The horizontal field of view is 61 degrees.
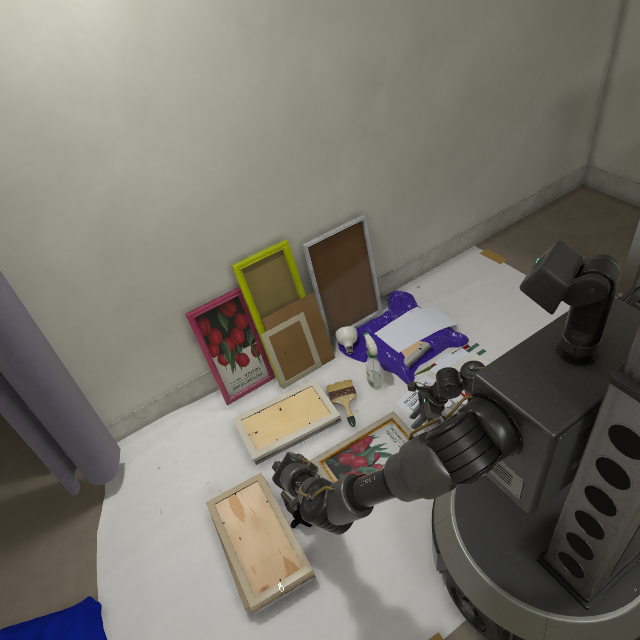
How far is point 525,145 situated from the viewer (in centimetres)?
236.4

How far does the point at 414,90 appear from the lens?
1.861 meters

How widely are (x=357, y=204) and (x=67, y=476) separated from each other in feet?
4.401

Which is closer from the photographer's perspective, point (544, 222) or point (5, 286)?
point (5, 286)

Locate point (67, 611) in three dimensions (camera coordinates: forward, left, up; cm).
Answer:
(147.8, 69.5, -80.2)

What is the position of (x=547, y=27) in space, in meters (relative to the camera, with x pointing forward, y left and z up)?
(2.061, -0.873, 1.122)

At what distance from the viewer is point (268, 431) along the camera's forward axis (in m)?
1.862

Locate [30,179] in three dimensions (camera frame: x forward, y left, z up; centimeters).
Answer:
(133.4, 71.9, 34.9)

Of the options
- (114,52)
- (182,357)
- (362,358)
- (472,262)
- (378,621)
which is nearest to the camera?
(114,52)

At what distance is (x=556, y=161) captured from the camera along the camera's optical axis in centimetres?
256.0

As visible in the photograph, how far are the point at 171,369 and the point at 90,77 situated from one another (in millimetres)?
976

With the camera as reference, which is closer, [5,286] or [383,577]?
[5,286]

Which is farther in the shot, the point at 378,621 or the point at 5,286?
the point at 378,621

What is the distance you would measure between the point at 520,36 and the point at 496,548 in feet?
5.881

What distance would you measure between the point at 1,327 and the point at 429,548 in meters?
1.273

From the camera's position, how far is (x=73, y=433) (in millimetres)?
1569

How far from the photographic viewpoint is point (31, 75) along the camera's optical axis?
1223mm

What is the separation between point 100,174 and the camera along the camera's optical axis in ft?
4.663

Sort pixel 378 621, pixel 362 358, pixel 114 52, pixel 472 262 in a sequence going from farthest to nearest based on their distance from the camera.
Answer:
pixel 472 262 > pixel 362 358 > pixel 378 621 > pixel 114 52

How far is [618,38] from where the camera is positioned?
2.312m

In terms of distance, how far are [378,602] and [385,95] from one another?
155.6cm

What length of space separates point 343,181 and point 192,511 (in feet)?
3.993

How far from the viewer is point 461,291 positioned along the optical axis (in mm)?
2305
